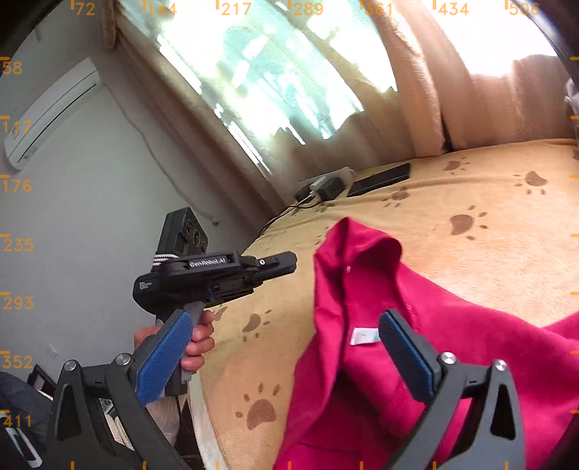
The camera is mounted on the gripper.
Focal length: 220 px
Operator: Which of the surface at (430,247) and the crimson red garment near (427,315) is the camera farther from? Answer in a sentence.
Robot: The surface at (430,247) lies farther out.
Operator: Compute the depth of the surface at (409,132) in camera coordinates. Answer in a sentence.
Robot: That's 39.6 centimeters.
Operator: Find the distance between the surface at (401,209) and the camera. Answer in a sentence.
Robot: I'd estimate 32.3 centimeters.
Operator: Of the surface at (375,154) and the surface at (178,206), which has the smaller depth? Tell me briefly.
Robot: the surface at (375,154)
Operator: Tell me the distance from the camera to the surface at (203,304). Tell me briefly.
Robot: About 20.1 centimeters from the camera.
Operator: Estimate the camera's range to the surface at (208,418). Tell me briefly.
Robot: Close to 21.4 centimeters.
